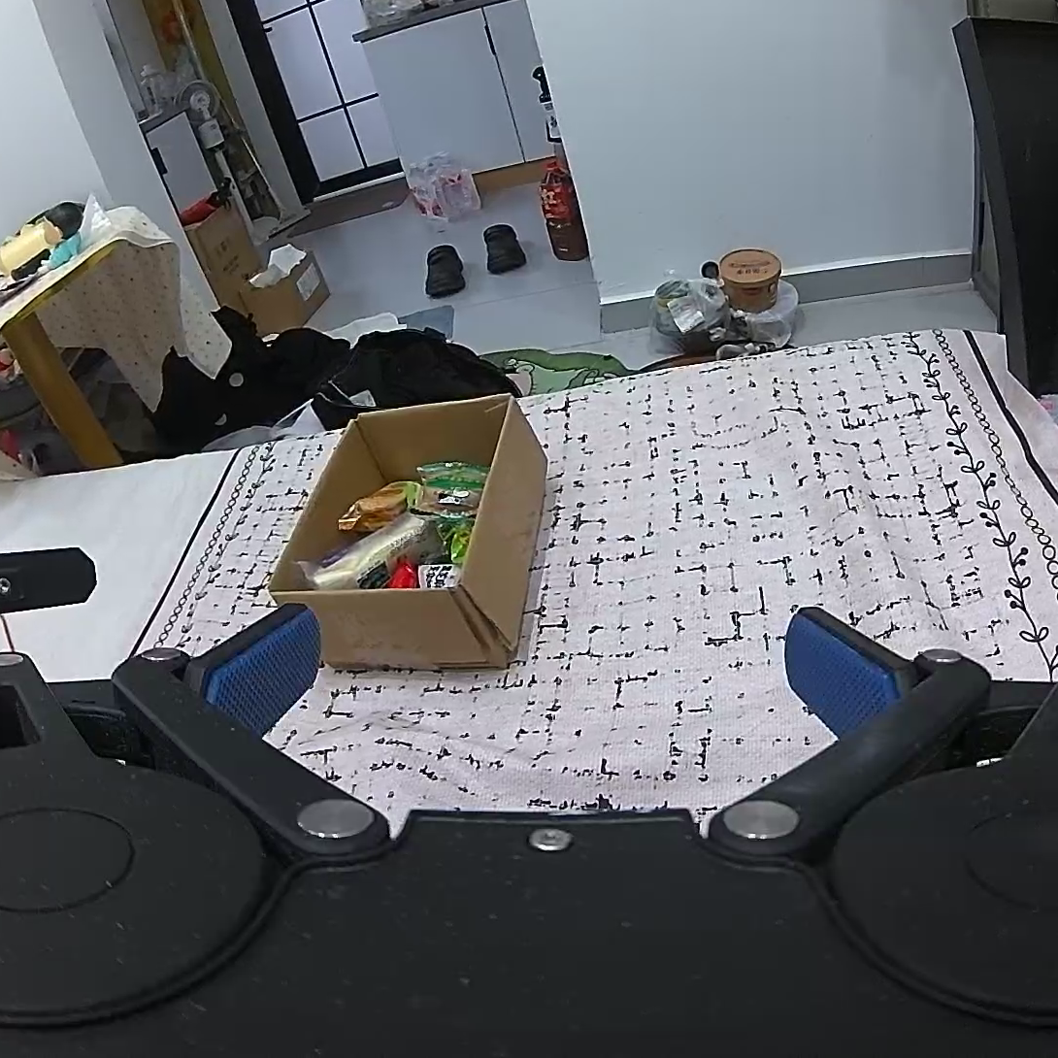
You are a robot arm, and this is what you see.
* **range the cardboard box at (468, 626) to the cloth at (128, 306):** 1.205 metres
* **width across the cardboard box at (468, 626):** 0.189 metres
